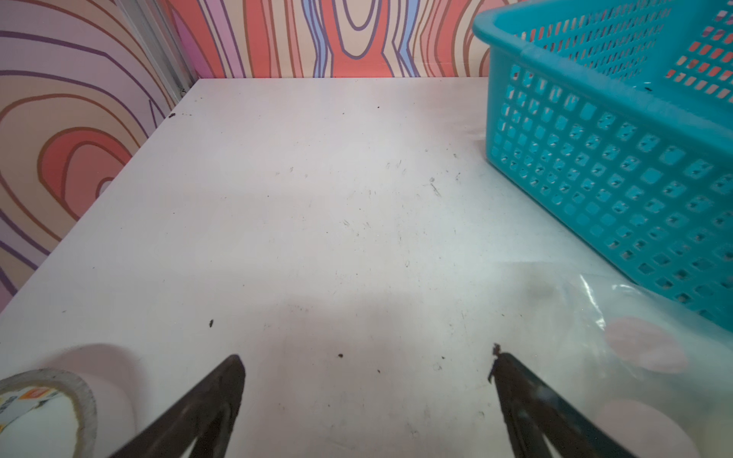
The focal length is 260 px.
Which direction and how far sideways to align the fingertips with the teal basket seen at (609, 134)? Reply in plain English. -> I need to move sideways to line up with the teal basket, and the move is 13.4 cm right.
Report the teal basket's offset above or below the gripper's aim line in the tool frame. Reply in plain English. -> For the arm to point straight at the teal basket, its up/down shift in the gripper's own frame is 6.6 cm up.
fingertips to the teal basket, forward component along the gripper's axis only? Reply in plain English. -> The gripper's remaining advance to be level with the teal basket is 8.5 cm.
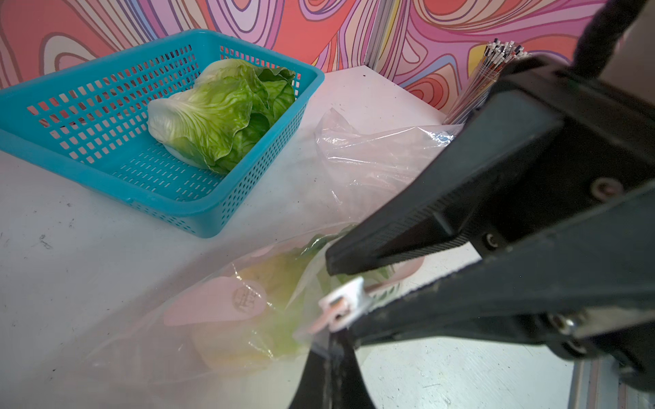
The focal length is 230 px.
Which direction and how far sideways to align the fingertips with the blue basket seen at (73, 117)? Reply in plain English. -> I need to move sideways to line up with the blue basket, and the move is 31.3 cm left.
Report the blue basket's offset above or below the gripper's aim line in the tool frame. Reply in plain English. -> For the arm to point straight at the blue basket, its up/down shift in the gripper's own frame is 4.7 cm up.
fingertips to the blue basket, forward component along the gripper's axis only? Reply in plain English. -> The gripper's remaining advance to be level with the blue basket is 23.2 cm.
